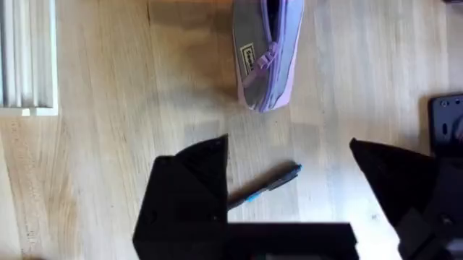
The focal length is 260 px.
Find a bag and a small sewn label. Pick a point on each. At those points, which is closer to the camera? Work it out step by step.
Bag: pixel (268, 19), depth ≈ 27.3 cm
Small sewn label: pixel (247, 50), depth ≈ 31.4 cm
Comparison: 27.3 < 31.4
Closer to the camera: bag
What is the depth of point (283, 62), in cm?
28.8
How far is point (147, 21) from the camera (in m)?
0.367
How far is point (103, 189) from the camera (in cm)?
38.4
